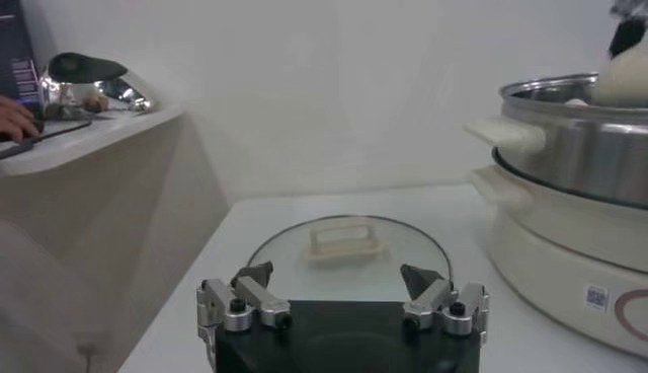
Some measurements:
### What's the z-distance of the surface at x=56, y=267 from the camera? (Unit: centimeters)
80.1

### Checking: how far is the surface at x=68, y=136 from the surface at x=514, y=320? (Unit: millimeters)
587

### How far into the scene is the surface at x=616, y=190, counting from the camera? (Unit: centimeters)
25.4

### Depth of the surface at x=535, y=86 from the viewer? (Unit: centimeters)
41.6

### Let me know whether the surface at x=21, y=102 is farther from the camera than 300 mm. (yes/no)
yes

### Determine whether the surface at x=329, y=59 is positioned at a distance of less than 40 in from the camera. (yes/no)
yes

